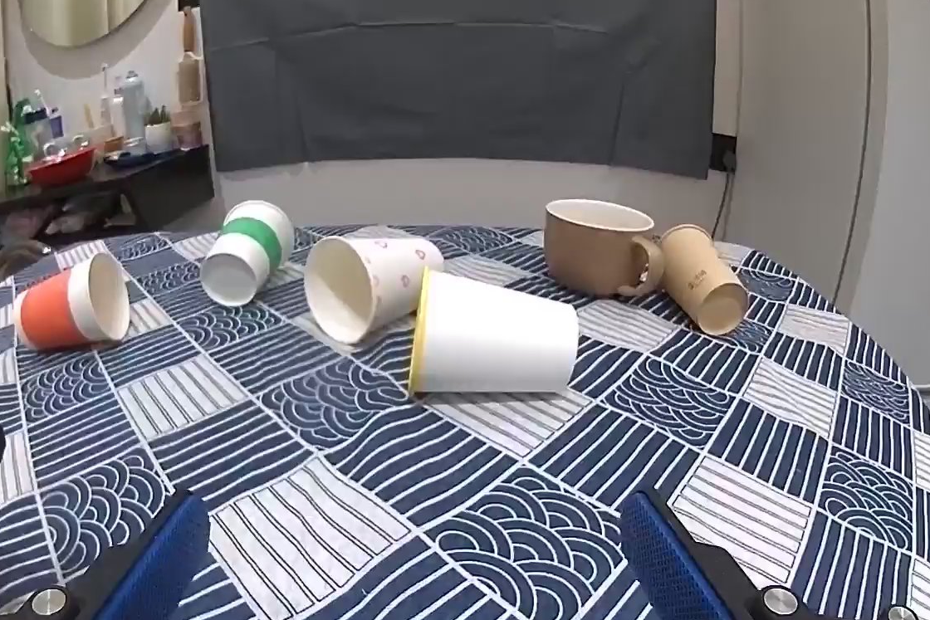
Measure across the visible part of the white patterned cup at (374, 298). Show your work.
True size ≈ 6.6 cm
Edges: (374, 236), (374, 332)
Apparent size = 332 - 236 = 96 px
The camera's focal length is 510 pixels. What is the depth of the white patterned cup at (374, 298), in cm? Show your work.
Depth = focal length · true size / apparent size = 510 · 6.6 / 96 = 35.1 cm
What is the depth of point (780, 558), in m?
0.175
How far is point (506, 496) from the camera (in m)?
0.230
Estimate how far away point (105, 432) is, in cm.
27.1
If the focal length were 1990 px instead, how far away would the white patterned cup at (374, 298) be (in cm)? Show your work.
Depth = focal length · true size / apparent size = 1990 · 6.6 / 96 = 136.8 cm
